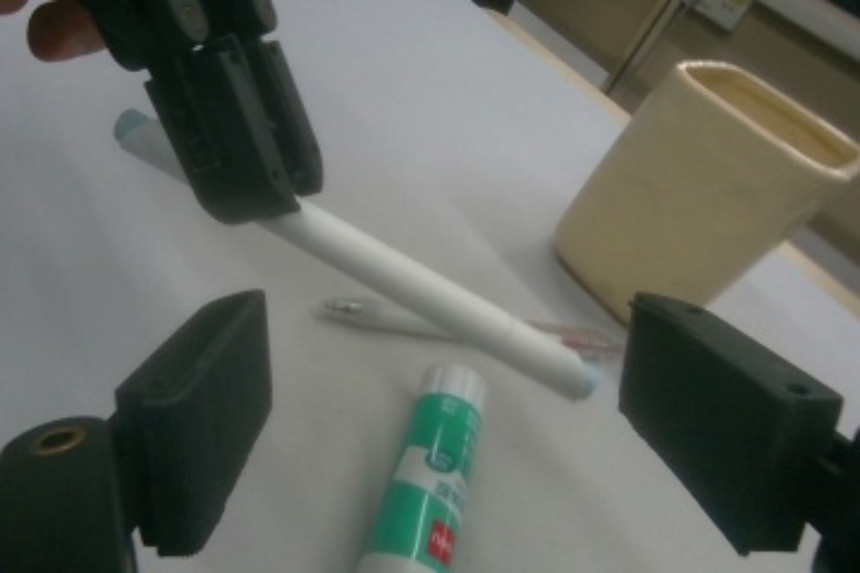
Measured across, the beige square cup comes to 8 cm.
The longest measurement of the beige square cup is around 13 cm.
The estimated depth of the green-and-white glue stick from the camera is 14 cm.
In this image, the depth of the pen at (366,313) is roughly 21 cm.
